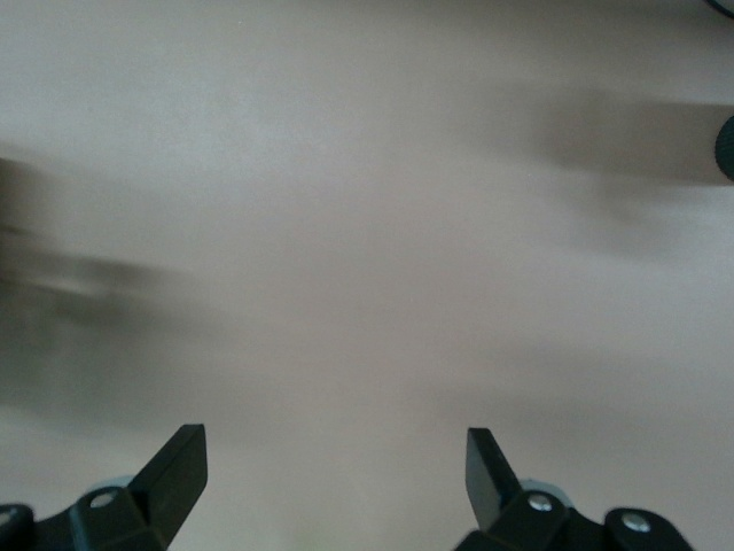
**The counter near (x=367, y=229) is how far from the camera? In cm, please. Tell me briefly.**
The counter near (x=367, y=229) sits about 58.8 cm away.

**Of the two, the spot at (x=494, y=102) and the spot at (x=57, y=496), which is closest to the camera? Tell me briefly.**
The closer one is the spot at (x=494, y=102).

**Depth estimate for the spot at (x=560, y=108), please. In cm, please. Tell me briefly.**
Somewhere near 55.1 cm.

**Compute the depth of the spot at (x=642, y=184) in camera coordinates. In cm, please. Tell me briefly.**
It's roughly 55.7 cm from the lens.

